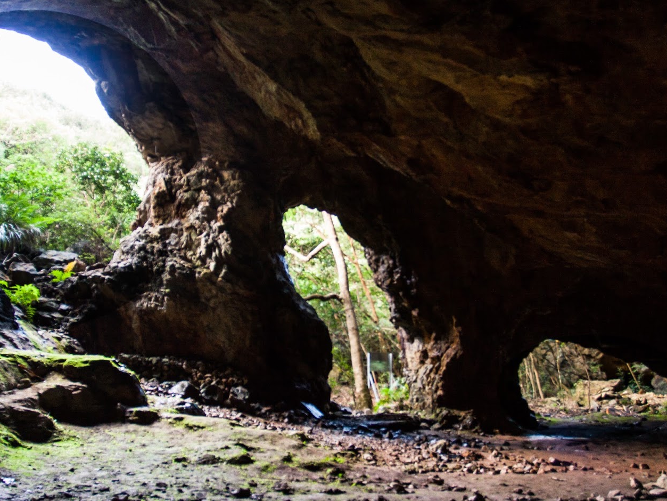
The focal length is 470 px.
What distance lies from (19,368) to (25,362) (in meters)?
0.16

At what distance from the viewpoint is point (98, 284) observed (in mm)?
8772

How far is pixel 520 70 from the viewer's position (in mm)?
4508

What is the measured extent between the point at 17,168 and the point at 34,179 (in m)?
2.20

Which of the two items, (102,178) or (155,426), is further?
(102,178)

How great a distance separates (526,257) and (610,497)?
235 inches

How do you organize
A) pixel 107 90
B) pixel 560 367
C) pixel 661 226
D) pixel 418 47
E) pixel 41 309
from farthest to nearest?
pixel 560 367
pixel 107 90
pixel 41 309
pixel 661 226
pixel 418 47

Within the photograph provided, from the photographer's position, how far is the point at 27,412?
4.09 metres

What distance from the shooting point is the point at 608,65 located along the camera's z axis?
14.4ft

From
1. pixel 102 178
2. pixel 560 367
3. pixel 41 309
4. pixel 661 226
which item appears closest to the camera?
pixel 661 226

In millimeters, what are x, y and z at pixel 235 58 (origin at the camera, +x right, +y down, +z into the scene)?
(-1590, -3100, 7643)

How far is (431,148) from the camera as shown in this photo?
6.71 metres

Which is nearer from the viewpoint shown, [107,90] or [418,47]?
[418,47]

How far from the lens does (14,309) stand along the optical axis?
707cm

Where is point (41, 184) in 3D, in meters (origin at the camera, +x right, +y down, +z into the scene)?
(-7.14, -1.61, 11.35)

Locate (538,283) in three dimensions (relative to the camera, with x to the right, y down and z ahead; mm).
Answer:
(4390, 706, 10289)

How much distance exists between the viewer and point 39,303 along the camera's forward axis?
835 centimetres

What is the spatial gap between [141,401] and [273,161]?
6329 millimetres

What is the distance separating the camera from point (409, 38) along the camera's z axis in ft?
14.5

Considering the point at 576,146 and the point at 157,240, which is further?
the point at 157,240

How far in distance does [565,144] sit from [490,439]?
5.78m

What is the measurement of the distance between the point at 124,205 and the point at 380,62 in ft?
33.6

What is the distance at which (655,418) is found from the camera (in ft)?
43.7
